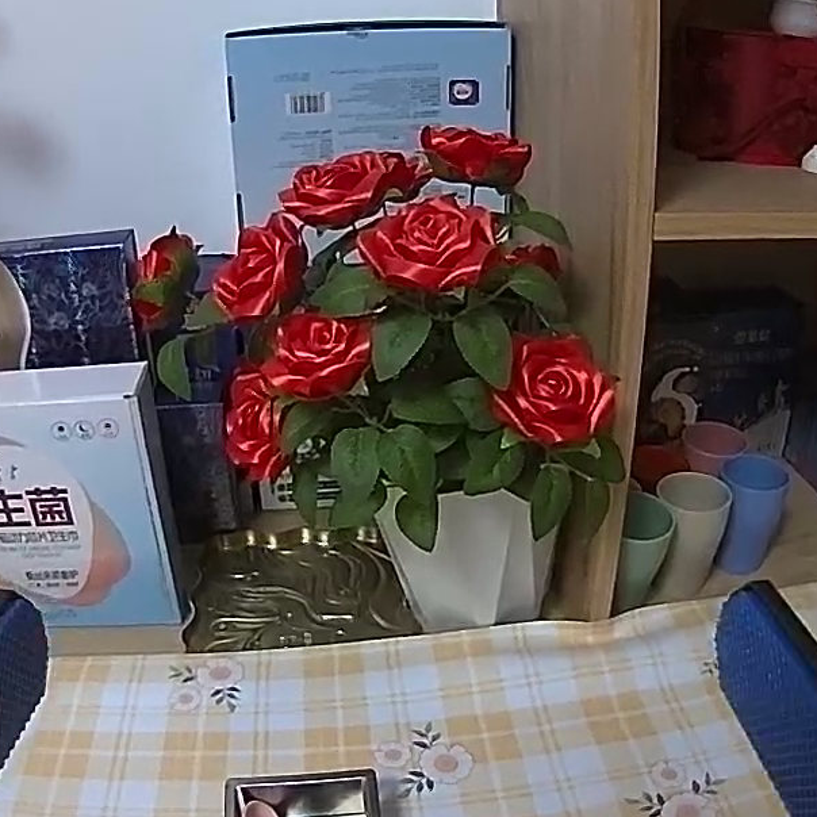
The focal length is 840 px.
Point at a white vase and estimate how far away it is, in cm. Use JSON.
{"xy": [483, 574], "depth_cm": 63.6}
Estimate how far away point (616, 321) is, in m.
0.560
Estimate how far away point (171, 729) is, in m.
0.572
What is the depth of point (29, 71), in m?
0.805
